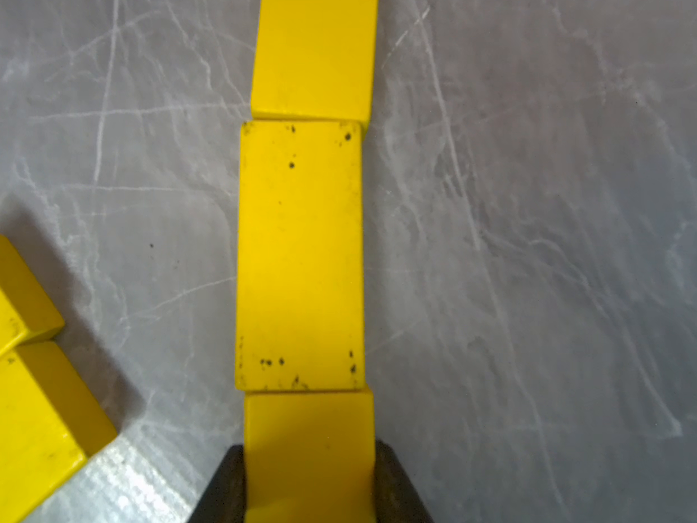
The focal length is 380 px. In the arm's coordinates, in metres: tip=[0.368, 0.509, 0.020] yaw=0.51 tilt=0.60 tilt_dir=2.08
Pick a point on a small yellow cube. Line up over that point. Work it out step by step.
Small yellow cube: pixel (308, 423)
Where the gripper would land: (314, 466)
Error right in the picture ≈ -0.001 m
Error up in the picture ≈ 0.012 m
Picture right, in the arm's axes = (cos(yaw), sin(yaw)) = (cos(0.51), sin(0.51)) = (0.873, 0.488)
Picture up, in the arm's axes = (-sin(yaw), cos(yaw)) = (-0.488, 0.873)
Move = error right × picture right + error up × picture up = -0.001 × (0.873, 0.488) + 0.012 × (-0.488, 0.873) = (-0.007, 0.010) m
New position = tip + move = (0.368, 0.509) + (-0.007, 0.010) = (0.361, 0.519) m
Length of the move = √((-0.007)² + 0.010²) = 0.012 m
Lined up before the move (within 0.02 m)? 0.012 < 0.02, so yes
